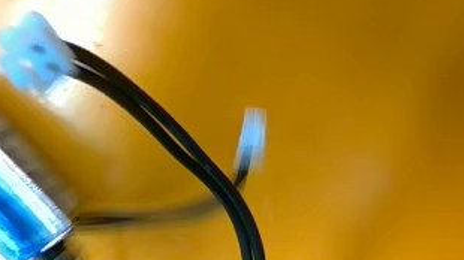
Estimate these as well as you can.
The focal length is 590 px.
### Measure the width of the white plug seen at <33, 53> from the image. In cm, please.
It's about 1.4 centimeters across.

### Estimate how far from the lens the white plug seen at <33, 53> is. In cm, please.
The camera is 11.6 centimeters from the white plug seen at <33, 53>.

